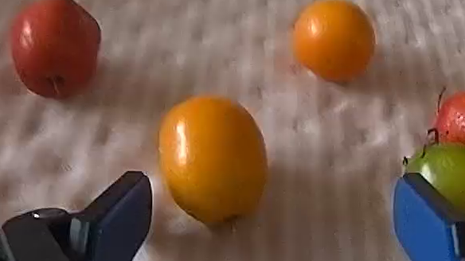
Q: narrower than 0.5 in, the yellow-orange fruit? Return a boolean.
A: False
